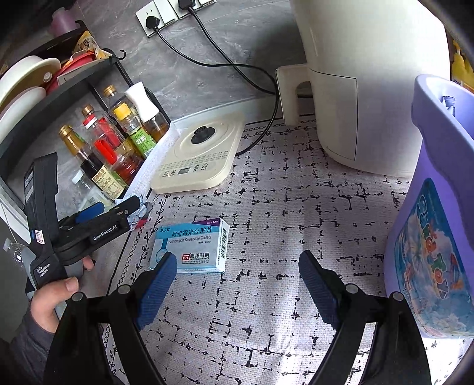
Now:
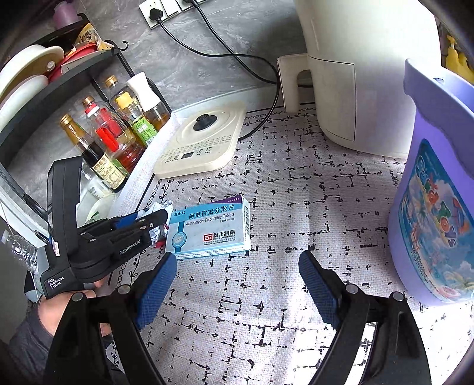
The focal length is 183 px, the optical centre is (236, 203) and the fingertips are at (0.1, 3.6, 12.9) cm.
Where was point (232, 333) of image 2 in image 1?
[221, 353]
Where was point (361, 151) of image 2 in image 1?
[362, 170]
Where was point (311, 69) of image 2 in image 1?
[311, 81]
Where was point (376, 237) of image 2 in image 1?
[371, 265]
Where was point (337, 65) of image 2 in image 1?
[338, 78]
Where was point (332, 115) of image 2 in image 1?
[332, 132]
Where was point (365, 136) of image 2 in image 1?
[367, 154]
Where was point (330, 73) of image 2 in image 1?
[331, 86]
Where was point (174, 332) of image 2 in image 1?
[168, 347]
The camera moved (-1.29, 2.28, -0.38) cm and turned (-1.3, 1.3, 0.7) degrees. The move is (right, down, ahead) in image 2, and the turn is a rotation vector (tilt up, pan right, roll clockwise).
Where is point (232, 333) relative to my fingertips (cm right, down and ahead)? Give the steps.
Match in image 1: (221, 353)
Lens distortion: too large to triangulate
Depth by eye ≈ 14.8 cm
Right of the camera ≈ -0.4 cm
Down from the camera ≈ 13.0 cm
Offset = (right, down, depth) - fingertips = (-0.4, 13.0, 14.8) - (0.1, 3.6, 12.9) = (-0.5, 9.4, 1.9) cm
Between the fingers? no
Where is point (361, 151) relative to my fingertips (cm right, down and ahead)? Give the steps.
Match in image 1: (362, 170)
Lens distortion: too large to triangulate
Depth by eye ≈ 20.7 cm
Right of the camera ≈ 17.6 cm
Down from the camera ≈ -7.3 cm
Offset = (right, down, depth) - fingertips = (17.6, -7.3, 20.7) - (0.1, 3.6, 12.9) = (17.5, -10.9, 7.8) cm
Between the fingers? no
